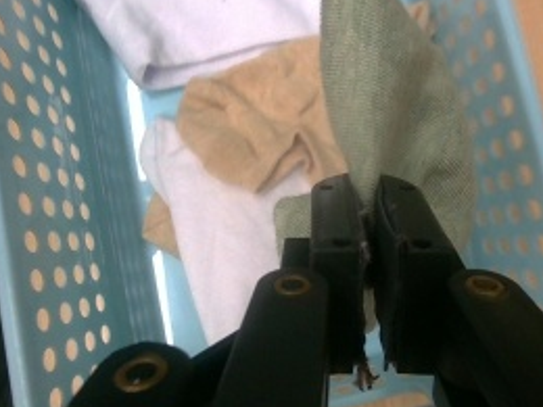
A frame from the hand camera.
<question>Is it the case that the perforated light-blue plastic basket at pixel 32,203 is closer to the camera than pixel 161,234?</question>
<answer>Yes</answer>
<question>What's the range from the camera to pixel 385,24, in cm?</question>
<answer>I'd say 10.8 cm.</answer>
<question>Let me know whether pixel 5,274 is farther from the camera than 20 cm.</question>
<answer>No</answer>
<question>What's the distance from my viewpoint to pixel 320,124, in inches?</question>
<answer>It's 9.3 in away.</answer>
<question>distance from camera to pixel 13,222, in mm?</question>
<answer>Looks like 176 mm.</answer>
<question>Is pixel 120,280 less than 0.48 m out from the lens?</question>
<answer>Yes</answer>
